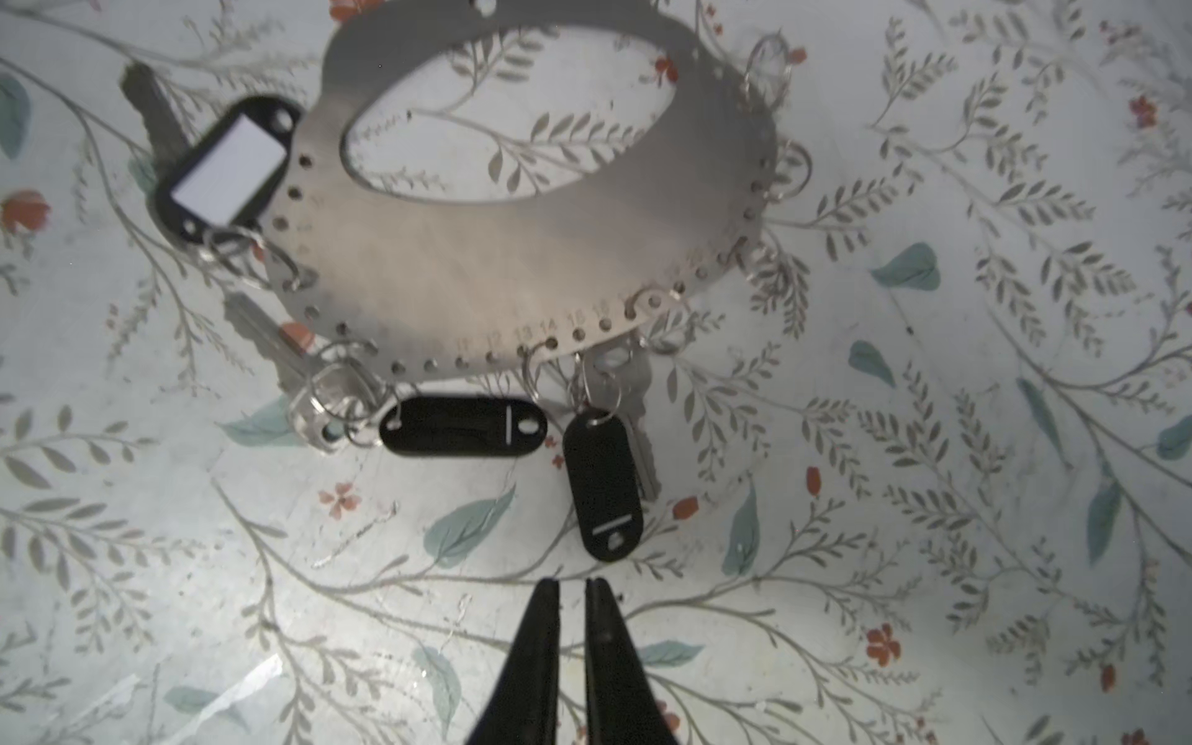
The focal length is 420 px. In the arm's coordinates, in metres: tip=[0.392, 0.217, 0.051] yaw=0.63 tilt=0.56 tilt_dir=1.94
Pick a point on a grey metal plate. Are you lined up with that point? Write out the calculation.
Grey metal plate: pixel (457, 283)
Going straight down, the gripper lands at: (548, 536)
Offset right in the image ≈ -0.030 m
Offset up in the image ≈ 0.078 m
Image right, in the arm's axes = (cos(yaw), sin(yaw)) = (cos(0.63), sin(0.63)) = (0.808, 0.589)
Image up, in the arm's axes = (-sin(yaw), cos(yaw)) = (-0.589, 0.808)
Move = offset right × image right + offset up × image up = -0.030 × (0.808, 0.589) + 0.078 × (-0.589, 0.808) = (-0.070, 0.045) m
Goal = tip + move = (0.392, 0.217) + (-0.070, 0.045) = (0.322, 0.262) m
Length of the move = √((-0.070)² + 0.045²) = 0.083 m
Lined up (within 0.02 m)? 0.083 ≥ 0.02, so no
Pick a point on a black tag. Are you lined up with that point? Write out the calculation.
Black tag: pixel (602, 472)
Going straight down, the gripper lands at: (548, 536)
Offset right in the image ≈ 0.017 m
Offset up in the image ≈ 0.020 m
Image right, in the arm's axes = (cos(yaw), sin(yaw)) = (cos(0.63), sin(0.63)) = (0.808, 0.589)
Image up, in the arm's axes = (-sin(yaw), cos(yaw)) = (-0.589, 0.808)
Move = offset right × image right + offset up × image up = 0.017 × (0.808, 0.589) + 0.020 × (-0.589, 0.808) = (0.002, 0.026) m
Goal = tip + move = (0.392, 0.217) + (0.002, 0.026) = (0.394, 0.243) m
Length of the move = √(0.002² + 0.026²) = 0.026 m
Lined up (within 0.02 m)? 0.026 ≥ 0.02, so no
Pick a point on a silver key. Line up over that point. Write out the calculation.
Silver key: pixel (614, 361)
Going straight down, the gripper lands at: (548, 536)
Offset right in the image ≈ 0.023 m
Offset up in the image ≈ 0.054 m
Image right, in the arm's axes = (cos(yaw), sin(yaw)) = (cos(0.63), sin(0.63)) = (0.808, 0.589)
Image up, in the arm's axes = (-sin(yaw), cos(yaw)) = (-0.589, 0.808)
Move = offset right × image right + offset up × image up = 0.023 × (0.808, 0.589) + 0.054 × (-0.589, 0.808) = (-0.013, 0.057) m
Goal = tip + move = (0.392, 0.217) + (-0.013, 0.057) = (0.379, 0.274) m
Length of the move = √((-0.013)² + 0.057²) = 0.058 m
Lined up to begin with (within 0.02 m)? 0.058 ≥ 0.02, so no
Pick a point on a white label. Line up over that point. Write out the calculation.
White label: pixel (246, 156)
Going straight down, the gripper lands at: (548, 536)
Offset right in the image ≈ -0.092 m
Offset up in the image ≈ 0.112 m
Image right, in the arm's axes = (cos(yaw), sin(yaw)) = (cos(0.63), sin(0.63)) = (0.808, 0.589)
Image up, in the arm's axes = (-sin(yaw), cos(yaw)) = (-0.589, 0.808)
Move = offset right × image right + offset up × image up = -0.092 × (0.808, 0.589) + 0.112 × (-0.589, 0.808) = (-0.140, 0.036) m
Goal = tip + move = (0.392, 0.217) + (-0.140, 0.036) = (0.252, 0.253) m
Length of the move = √((-0.140)² + 0.036²) = 0.145 m
Lined up to begin with (within 0.02 m)? 0.145 ≥ 0.02, so no
